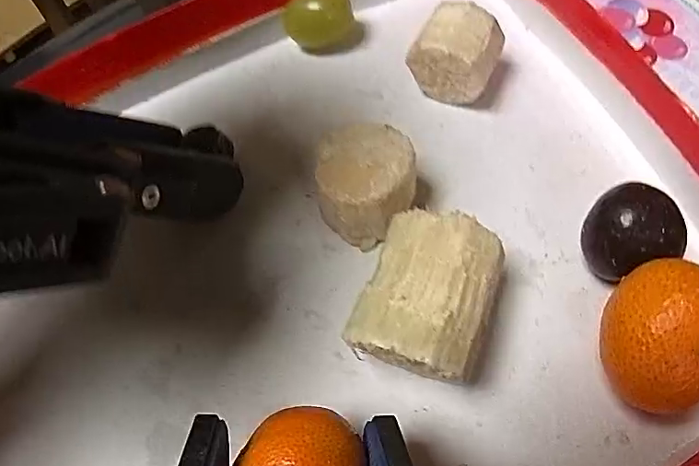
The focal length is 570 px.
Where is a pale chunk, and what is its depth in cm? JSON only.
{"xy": [422, 315], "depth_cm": 12.1}
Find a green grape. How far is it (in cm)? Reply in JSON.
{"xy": [320, 16], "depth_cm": 18.6}
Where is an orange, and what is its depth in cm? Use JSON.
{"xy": [668, 332], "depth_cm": 10.5}
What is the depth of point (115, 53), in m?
0.193
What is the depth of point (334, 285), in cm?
15.9
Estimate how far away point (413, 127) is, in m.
0.176
